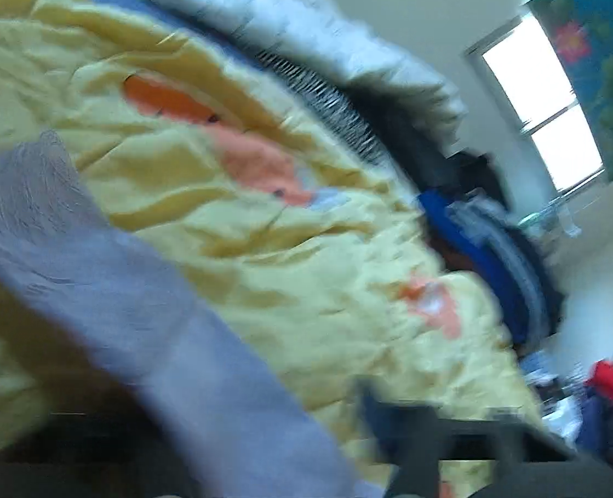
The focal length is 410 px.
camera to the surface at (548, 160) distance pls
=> around 194.5 cm
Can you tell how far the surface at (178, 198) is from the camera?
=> around 20.6 cm
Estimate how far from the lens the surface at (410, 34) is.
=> around 157.0 cm
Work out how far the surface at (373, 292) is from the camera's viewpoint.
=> around 30.8 cm
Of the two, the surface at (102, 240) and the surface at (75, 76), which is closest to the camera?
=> the surface at (102, 240)
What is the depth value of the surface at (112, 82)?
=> around 22.1 cm
